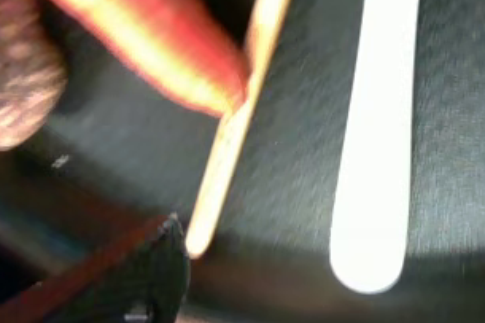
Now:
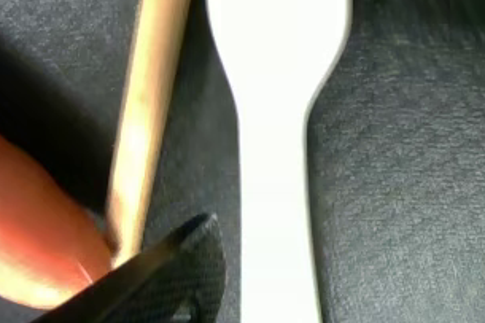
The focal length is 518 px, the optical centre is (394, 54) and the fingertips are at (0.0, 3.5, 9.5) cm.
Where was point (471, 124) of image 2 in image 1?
out of view
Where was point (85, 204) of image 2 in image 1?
[229, 31]
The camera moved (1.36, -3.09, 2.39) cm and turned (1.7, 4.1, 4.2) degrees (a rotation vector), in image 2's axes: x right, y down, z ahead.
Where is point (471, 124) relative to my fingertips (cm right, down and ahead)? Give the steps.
Match in image 1: out of view, so can't triangulate
Depth by eye ≈ 10.4 cm
Right of the camera = (x − centre x) × depth / focal length = (471 − 394) × 10.4 / 518 = 1.5 cm
Down from the camera = (y − centre y) × depth / focal length = (124 − 54) × 10.4 / 518 = 1.4 cm
Offset = (right, down, depth) − fingertips = (1.5, 1.4, 10.4) − (0.0, 3.5, 9.5) = (1.5, -2.1, 0.9) cm
Between the fingers? no
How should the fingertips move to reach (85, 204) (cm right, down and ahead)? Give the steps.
Match in image 1: (229, 31)
Lens distortion: small
Corrected for the turn = (229, 31) rotated by (-1.7, -4.1, -4.2) degrees = (187, 60)
Shift in y = 60 − 204 = -144 px
Pixels from centre = 60 − 54 = 6 px
Depth = (focal length × move down − pixels from centre × move ahead) / shift = (518 × (-3.09) − 6 × 2.39) / (-144) = (-1600.62 − 14.34) / (-144) = -1614.96 / (-144) = 11.2 cm
Right of the camera = (x − centre x) × depth / focal length = (85 − 394) × 11.2 / 518 = -6.7 cm
Down from the camera = (y − centre y) × depth / focal length = (204 − 54) × 11.2 / 518 = 3.2 cm
Offset = (right, down, depth) − fingertips = (-6.7, 3.2, 11.2) − (0.0, 3.5, 9.5) = (-6.7, -0.3, 1.7) cm
Between the fingers? no
